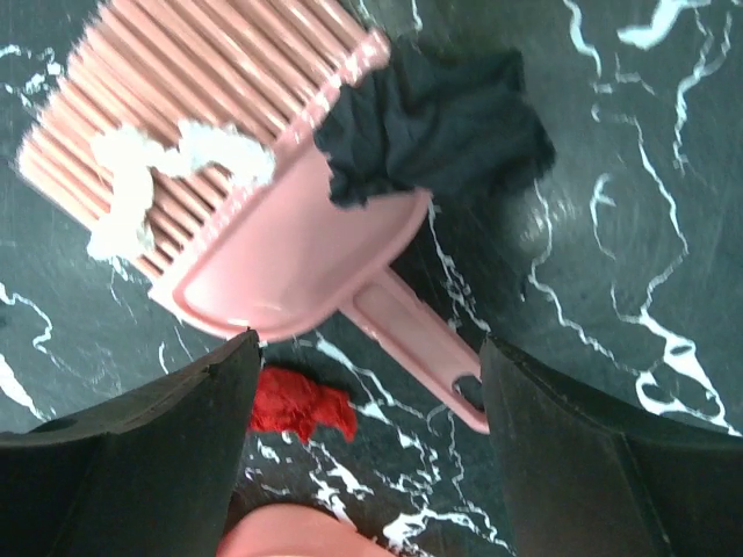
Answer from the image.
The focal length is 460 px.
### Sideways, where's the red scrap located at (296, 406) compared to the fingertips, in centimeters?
3 cm left

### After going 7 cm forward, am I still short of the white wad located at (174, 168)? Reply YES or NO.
NO

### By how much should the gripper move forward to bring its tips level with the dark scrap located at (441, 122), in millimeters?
Approx. 26 mm

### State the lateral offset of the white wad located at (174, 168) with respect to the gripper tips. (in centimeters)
6 cm left

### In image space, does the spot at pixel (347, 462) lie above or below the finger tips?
Below

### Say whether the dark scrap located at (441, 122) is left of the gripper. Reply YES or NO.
NO

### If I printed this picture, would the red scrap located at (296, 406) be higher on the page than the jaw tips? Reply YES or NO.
NO

